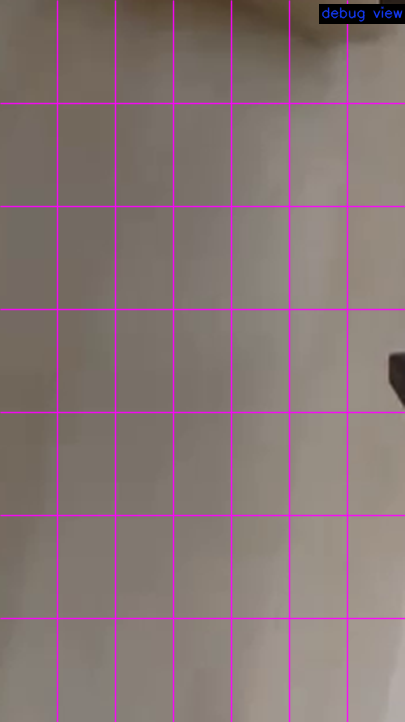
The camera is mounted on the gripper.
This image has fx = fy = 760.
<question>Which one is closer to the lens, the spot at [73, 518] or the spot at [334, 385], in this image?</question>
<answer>The spot at [73, 518].</answer>
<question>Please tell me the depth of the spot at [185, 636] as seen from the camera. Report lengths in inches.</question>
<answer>About 4.7 in.</answer>
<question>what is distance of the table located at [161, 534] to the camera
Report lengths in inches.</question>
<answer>About 4.5 in.</answer>
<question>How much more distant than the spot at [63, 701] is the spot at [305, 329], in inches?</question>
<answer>About 1.2 in.</answer>
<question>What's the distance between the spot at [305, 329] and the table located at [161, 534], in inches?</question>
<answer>About 1.7 in.</answer>
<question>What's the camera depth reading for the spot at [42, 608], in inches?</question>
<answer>About 4.0 in.</answer>
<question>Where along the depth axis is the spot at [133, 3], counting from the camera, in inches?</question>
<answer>About 4.0 in.</answer>
